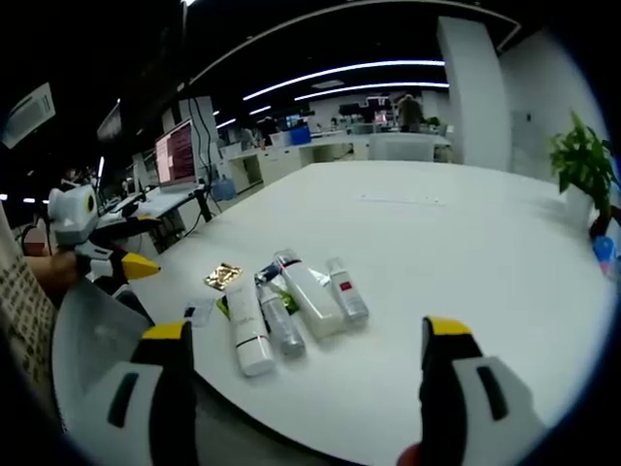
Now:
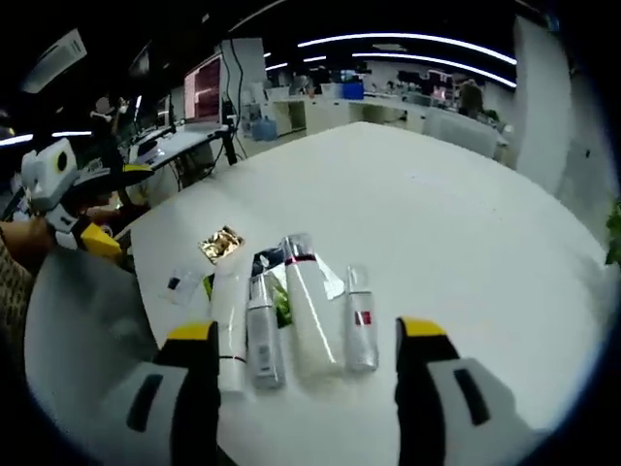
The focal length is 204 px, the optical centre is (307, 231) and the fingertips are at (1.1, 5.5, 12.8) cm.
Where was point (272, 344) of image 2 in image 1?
[286, 318]
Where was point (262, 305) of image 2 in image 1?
[271, 298]
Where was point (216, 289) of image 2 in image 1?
[231, 301]
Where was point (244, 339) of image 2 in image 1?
[263, 323]
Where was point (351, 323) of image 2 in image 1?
[338, 292]
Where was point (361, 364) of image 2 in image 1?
[354, 314]
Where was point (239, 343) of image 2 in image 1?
[260, 326]
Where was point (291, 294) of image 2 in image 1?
[291, 290]
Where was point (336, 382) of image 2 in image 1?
[342, 337]
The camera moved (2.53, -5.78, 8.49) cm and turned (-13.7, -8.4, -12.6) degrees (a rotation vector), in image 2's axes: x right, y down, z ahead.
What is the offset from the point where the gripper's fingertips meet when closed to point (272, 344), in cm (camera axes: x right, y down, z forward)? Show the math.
Match in image 1: (286, 318)
Lens distortion: too large to triangulate
Estimated depth ≈ 16.2 cm
Right of the camera ≈ -3.2 cm
Down from the camera ≈ 10.2 cm
From the fingertips = (right, down, depth) − fingertips = (-3.2, 10.2, 16.2) − (1.1, 5.5, 12.8) = (-4.3, 4.7, 3.4) cm
Between the fingers? no
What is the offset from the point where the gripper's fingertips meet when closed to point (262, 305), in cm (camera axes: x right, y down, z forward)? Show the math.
Match in image 1: (271, 298)
Lens distortion: small
With the camera's turn undone = (271, 298) rotated by (13.7, 8.4, 12.6) degrees = (294, 241)
Shift in y = 241 − 305 = -64 px
Pixels from centre = 241 − 231 = 10 px
Depth = (focal length × move down − pixels from centre × move ahead) ÷ shift = (204 × (-5.78) − 10 × 8.49) ÷ (-64) = (-1179.12 − 84.9) ÷ (-64) = -1264.02 ÷ (-64) = 19.8 cm
Right of the camera ≈ -4.7 cm
Down from the camera ≈ 7.7 cm
From the fingertips = (right, down, depth) − fingertips = (-4.7, 7.7, 19.8) − (1.1, 5.5, 12.8) = (-5.8, 2.2, 7.0) cm
Between the fingers? no
